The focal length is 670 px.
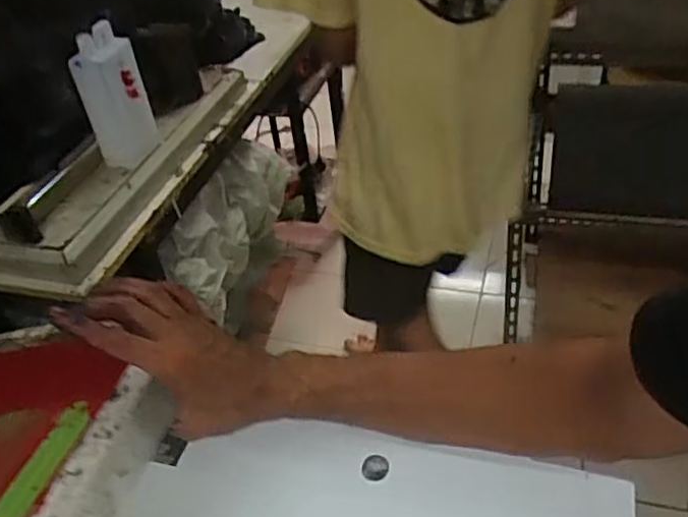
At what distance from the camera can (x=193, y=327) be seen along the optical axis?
490 mm

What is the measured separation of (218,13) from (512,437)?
121.4cm

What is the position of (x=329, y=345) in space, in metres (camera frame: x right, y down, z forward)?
(-0.041, 0.240, 1.841)

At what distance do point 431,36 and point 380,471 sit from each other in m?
0.549

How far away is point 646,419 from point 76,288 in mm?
818

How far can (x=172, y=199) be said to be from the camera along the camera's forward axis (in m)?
1.173

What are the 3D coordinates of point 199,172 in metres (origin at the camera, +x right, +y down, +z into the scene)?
(-0.270, -0.161, 1.263)

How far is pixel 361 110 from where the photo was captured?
3.236 ft

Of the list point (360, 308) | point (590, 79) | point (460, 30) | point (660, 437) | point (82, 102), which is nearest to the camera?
point (660, 437)

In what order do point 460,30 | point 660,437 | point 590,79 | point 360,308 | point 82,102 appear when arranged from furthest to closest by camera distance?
point 590,79
point 360,308
point 82,102
point 460,30
point 660,437

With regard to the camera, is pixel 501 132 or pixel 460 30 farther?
pixel 501 132

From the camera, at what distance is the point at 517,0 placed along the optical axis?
92.3cm

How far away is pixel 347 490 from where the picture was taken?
0.637 metres

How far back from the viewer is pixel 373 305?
3.910 feet

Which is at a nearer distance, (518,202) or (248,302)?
(518,202)

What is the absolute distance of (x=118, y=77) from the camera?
1.026 m

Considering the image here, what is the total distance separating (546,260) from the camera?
6.330ft

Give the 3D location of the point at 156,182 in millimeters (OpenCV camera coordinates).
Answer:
(-319, -128, 1143)

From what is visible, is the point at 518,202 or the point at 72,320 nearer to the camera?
the point at 72,320

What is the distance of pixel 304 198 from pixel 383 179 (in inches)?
32.25

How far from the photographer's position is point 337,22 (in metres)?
0.899

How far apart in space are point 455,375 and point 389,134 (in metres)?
0.629

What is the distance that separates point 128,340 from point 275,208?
107.5cm
